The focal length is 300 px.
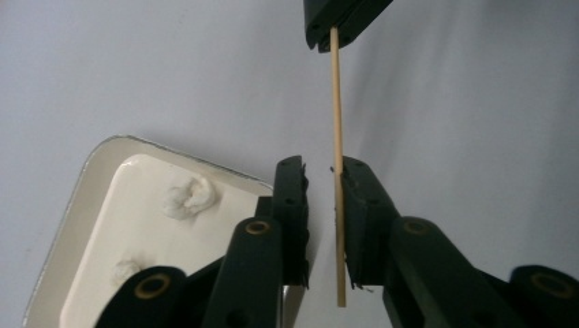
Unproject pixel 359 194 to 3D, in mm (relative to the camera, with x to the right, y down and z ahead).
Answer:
(19, 8, 79)

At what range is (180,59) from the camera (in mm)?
201

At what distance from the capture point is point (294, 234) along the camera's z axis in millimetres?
75

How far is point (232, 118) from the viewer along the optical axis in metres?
0.18

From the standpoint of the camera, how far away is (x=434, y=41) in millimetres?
149

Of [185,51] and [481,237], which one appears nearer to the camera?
[481,237]

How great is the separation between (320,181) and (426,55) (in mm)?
84

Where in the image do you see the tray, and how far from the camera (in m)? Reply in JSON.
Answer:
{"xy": [129, 219], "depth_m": 0.188}

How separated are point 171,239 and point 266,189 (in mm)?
73

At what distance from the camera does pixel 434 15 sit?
15.2 cm

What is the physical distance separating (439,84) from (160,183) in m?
0.17

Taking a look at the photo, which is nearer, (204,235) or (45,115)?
(204,235)

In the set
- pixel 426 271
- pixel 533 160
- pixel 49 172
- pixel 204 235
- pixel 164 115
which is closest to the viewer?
pixel 426 271

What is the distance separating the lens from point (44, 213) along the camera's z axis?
217mm

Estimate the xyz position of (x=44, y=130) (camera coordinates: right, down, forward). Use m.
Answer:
(-0.194, -0.027, 0.233)

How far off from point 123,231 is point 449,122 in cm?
19.9

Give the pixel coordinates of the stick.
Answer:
(335, 103)

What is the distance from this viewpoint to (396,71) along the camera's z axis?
15.3 cm

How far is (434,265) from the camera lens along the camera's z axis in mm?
58
